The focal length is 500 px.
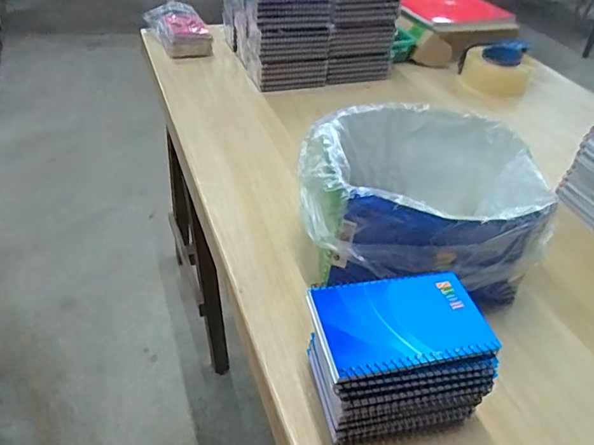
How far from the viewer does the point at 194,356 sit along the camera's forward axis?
155.7cm

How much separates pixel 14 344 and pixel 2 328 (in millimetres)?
85

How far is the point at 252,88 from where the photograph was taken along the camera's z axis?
3.177ft

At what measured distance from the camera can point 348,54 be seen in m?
0.986

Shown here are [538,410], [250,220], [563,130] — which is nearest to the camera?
[538,410]

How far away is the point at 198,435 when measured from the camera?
1.358 metres

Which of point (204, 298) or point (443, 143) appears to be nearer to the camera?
point (443, 143)

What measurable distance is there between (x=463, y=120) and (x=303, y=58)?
44.2cm

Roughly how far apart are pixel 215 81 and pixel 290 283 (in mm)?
599

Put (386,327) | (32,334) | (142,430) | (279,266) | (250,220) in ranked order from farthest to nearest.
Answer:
(32,334)
(142,430)
(250,220)
(279,266)
(386,327)

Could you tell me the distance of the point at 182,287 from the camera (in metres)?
1.750

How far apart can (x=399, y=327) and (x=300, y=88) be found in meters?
0.715

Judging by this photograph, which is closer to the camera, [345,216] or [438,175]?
[345,216]

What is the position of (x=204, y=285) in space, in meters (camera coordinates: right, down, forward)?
(-0.262, 0.179, 1.411)

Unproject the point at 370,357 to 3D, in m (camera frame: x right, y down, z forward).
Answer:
(0.053, 0.098, 0.362)

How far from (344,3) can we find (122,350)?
1226 mm

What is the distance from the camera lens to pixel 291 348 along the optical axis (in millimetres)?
487

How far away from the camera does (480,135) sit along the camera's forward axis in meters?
0.607

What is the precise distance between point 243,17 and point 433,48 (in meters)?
0.422

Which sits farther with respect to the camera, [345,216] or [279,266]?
[279,266]

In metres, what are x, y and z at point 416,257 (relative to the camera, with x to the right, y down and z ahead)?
(0.115, 0.033, 0.477)

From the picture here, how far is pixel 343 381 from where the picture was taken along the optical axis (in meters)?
0.355

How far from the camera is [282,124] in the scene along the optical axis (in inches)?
34.56
